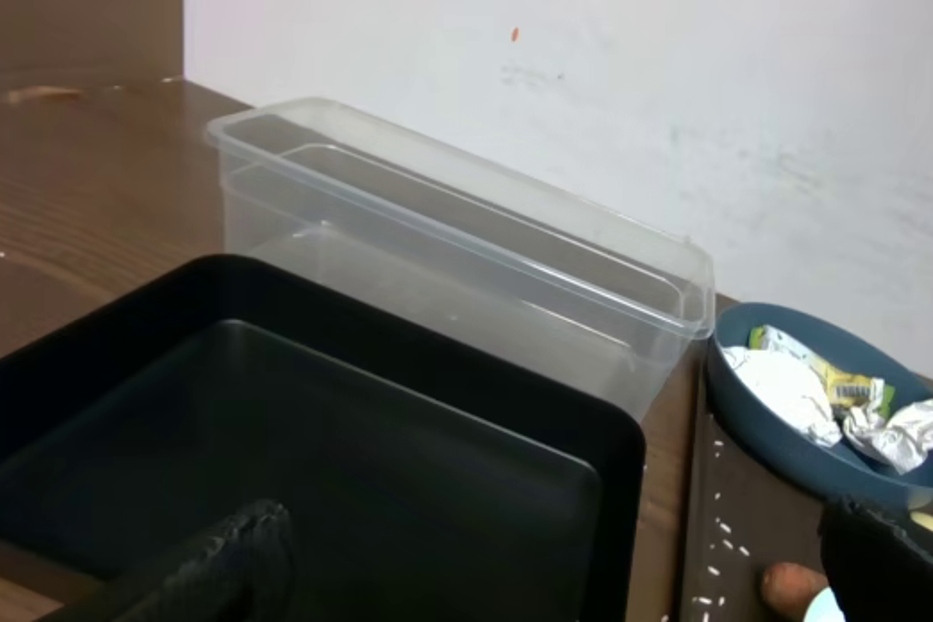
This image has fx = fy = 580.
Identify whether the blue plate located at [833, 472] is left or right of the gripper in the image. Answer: For the blue plate located at [833, 472], it's right.
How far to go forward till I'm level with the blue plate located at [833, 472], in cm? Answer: 21.7 cm more.
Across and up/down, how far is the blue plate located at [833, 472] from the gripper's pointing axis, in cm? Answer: Move the gripper 17.7 cm to the right and 17.5 cm down.
